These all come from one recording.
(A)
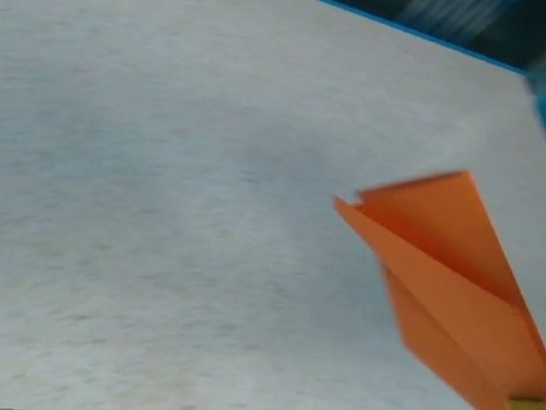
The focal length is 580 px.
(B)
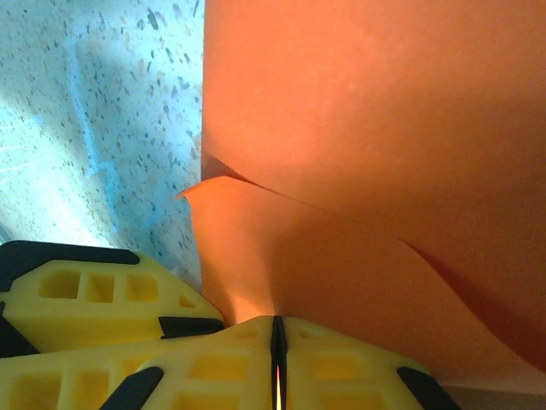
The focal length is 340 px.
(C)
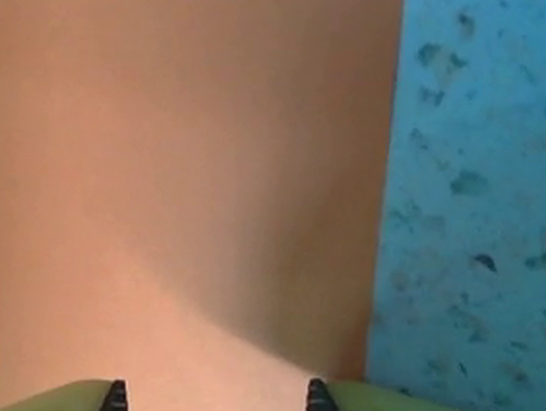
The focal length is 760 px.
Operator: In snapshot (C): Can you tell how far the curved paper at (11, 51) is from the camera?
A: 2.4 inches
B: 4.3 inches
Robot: B
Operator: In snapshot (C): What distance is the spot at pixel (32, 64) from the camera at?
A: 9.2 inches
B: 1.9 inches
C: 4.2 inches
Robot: C
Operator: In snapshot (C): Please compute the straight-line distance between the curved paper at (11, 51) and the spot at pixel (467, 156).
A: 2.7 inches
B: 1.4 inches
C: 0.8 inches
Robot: A
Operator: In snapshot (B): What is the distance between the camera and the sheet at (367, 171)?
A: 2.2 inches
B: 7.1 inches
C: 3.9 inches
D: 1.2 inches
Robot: A
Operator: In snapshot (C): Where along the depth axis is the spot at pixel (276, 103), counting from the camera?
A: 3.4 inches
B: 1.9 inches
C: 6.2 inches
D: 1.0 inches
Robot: A
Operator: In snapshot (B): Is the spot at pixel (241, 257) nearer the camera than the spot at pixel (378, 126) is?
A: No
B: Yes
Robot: A
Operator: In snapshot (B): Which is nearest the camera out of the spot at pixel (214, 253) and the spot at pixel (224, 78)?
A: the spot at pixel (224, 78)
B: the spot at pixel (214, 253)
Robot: A
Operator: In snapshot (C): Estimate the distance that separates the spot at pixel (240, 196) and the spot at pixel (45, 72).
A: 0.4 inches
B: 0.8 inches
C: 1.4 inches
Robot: C
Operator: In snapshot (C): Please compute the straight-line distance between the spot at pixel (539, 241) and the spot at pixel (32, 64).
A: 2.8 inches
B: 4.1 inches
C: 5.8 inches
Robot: A
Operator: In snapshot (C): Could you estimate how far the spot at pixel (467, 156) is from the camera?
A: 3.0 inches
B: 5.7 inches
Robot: A
